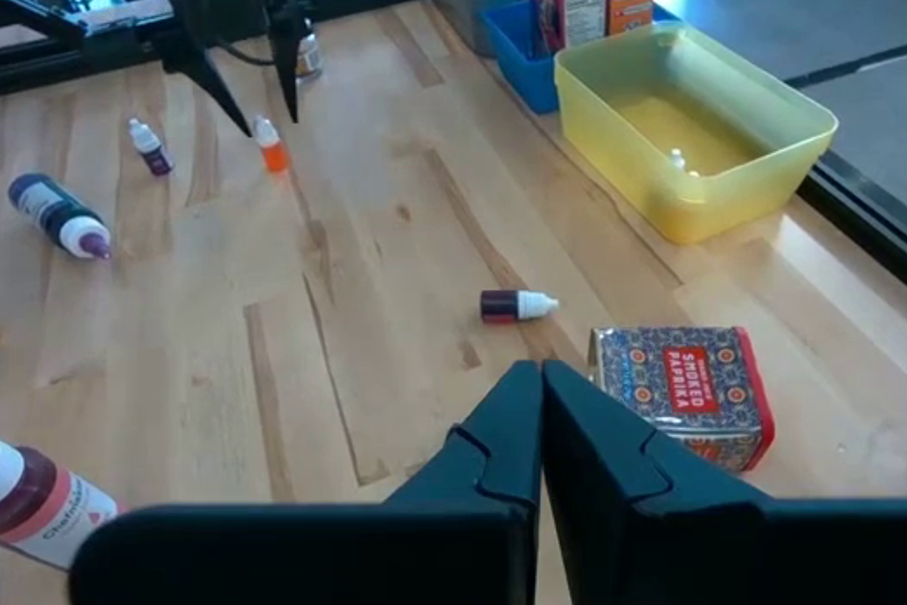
Which way, left or right, should the patterned tin at pixel column 681, row 388 be dragged across the image to reach the small dark bottle at pixel column 516, row 305? Answer in JSON. -> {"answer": "left"}
Is the yellow tray at pixel column 692, row 126 less than 20in wide? Answer in JSON. -> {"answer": true}
Relative to the yellow tray at pixel column 692, row 126, tell me if the small dark bottle at pixel column 516, row 305 is right or left in the image. Answer in JSON. -> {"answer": "left"}
in the photo, does the yellow tray at pixel column 692, row 126 have to go down or up to get to the small dark bottle at pixel column 516, row 305? Answer in JSON. -> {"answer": "down"}
To reach the yellow tray at pixel column 692, row 126, which vertical direction in the picture must the patterned tin at pixel column 681, row 388 travel? Answer in JSON. -> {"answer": "up"}
The patterned tin at pixel column 681, row 388 is staying where it is; to get the yellow tray at pixel column 692, row 126 there, must it go farther from the camera or closer to it? Answer in JSON. -> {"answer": "closer"}
